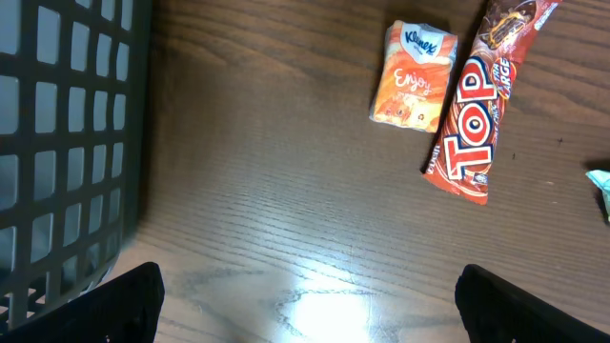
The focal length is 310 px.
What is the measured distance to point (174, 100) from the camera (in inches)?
11.00

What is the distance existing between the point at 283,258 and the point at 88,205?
16.2cm

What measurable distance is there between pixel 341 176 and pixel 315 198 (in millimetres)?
31

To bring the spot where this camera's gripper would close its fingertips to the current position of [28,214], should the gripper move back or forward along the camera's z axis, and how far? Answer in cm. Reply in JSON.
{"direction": "forward", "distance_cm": 6.5}

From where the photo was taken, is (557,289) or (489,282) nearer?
(489,282)

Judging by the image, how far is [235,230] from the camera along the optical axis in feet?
0.957

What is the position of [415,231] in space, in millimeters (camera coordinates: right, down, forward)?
(96, 53, 277)

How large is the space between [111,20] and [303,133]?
0.159 metres

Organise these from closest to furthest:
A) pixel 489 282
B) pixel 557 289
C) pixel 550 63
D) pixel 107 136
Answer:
pixel 489 282
pixel 107 136
pixel 550 63
pixel 557 289

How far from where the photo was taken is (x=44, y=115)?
0.526 ft

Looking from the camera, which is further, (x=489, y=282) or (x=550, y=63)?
(x=550, y=63)

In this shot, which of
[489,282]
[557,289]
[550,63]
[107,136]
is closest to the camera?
[489,282]

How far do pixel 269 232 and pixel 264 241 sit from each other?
1.1 centimetres

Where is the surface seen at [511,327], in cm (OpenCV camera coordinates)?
(4.8, 3.6, 7.2)

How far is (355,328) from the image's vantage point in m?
0.295

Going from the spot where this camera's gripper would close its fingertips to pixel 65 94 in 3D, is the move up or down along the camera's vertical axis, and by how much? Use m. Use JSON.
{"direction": "up", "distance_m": 0.077}

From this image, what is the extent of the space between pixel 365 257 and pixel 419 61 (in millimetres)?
172

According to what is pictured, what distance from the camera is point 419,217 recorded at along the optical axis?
10.81 inches

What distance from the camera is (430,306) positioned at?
28.5 centimetres

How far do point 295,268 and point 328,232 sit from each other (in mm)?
47

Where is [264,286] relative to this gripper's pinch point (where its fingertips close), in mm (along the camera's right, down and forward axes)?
(-40, 76, 202)

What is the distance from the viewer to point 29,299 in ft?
0.559

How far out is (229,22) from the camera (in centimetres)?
26.6

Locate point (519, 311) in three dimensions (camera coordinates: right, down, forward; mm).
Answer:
(48, 31, 69)

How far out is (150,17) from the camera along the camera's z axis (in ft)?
0.868

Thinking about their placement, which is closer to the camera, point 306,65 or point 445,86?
point 445,86

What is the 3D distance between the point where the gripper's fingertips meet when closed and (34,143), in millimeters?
159
